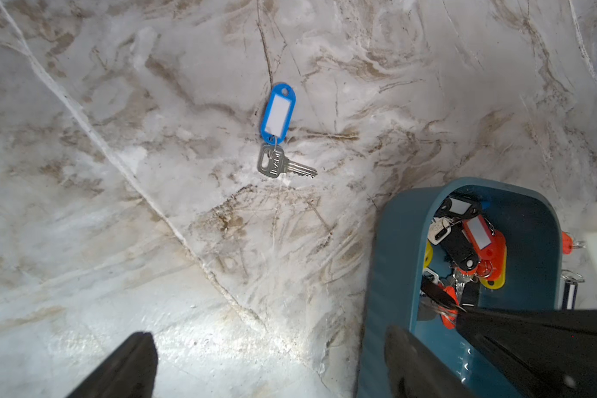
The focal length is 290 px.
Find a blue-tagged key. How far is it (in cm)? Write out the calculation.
Pixel: (282, 97)
Endpoints: (269, 143), (286, 83)
Apparent size = √((286 - 269)² + (143 - 83)²) = 62 px
Real size ≈ 4.7 cm
Depth = focal length · real size / apparent size = 290 · 4.7 / 62 = 22.0 cm
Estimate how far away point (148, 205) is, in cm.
20.4
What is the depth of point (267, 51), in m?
0.231
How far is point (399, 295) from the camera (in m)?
0.218
